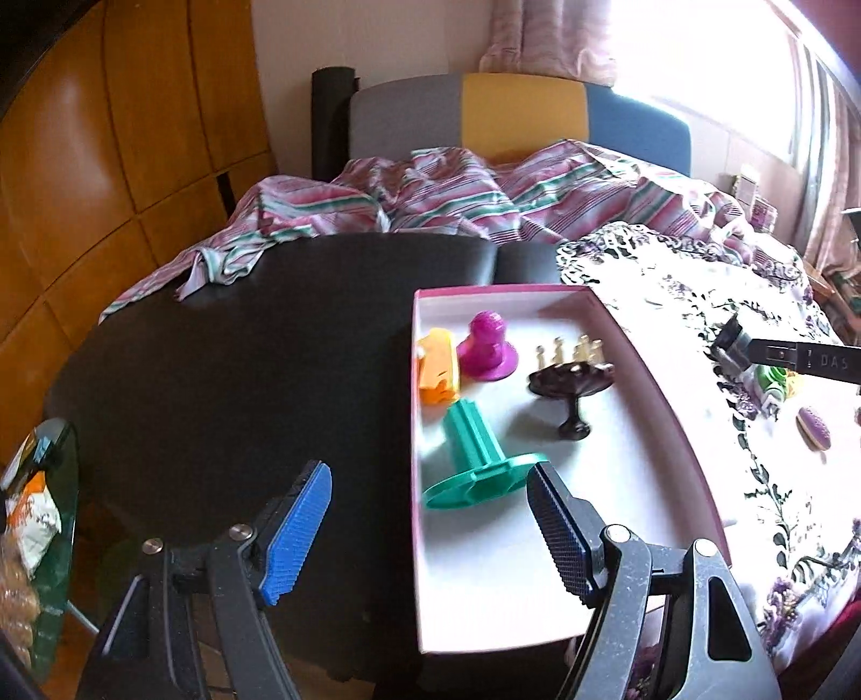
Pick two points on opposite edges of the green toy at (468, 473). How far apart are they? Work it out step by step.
Physical span ≈ 5.4 cm
Edges: (441, 509), (495, 438)
Span in pixels = sqrt((495 - 441)^2 + (509 - 438)^2) = 89 px
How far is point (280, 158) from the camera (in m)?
1.147
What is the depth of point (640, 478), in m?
0.193
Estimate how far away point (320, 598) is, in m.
0.164
